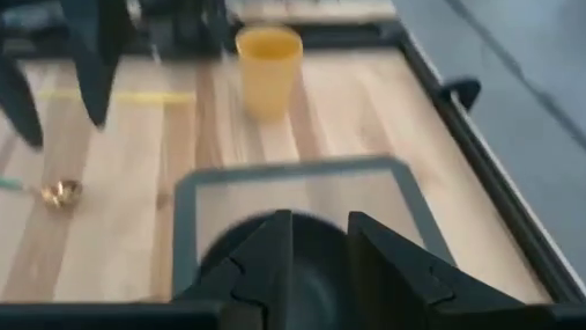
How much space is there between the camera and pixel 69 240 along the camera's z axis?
14.77 inches

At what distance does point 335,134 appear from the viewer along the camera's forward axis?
1.675ft

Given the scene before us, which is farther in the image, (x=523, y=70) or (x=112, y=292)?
(x=523, y=70)

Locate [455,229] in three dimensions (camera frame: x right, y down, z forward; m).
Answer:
(0.183, 0.073, 0.425)

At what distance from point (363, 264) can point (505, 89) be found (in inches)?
91.81

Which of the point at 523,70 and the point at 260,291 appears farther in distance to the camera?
the point at 523,70

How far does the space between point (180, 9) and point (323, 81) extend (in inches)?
9.42

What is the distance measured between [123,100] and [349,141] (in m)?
0.320

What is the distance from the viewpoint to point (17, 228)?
0.378m

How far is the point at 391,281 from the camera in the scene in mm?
74

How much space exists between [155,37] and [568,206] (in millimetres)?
1719

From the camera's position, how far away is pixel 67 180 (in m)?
0.423

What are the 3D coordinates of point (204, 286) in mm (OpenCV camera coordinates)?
(-15, 20, 63)

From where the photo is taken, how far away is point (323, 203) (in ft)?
1.421

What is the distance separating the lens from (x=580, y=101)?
2.057 metres

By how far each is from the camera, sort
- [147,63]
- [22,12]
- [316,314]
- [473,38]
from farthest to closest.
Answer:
[473,38]
[147,63]
[316,314]
[22,12]

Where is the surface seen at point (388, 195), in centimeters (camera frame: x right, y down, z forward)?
(11.4, 3.6, 44.9)

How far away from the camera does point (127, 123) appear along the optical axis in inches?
19.25

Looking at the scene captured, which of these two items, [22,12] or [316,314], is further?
[316,314]

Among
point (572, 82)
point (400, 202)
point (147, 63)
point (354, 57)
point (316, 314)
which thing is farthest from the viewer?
point (572, 82)

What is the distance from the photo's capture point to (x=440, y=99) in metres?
0.554

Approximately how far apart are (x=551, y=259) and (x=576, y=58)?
8.446 feet

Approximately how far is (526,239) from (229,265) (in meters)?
0.439
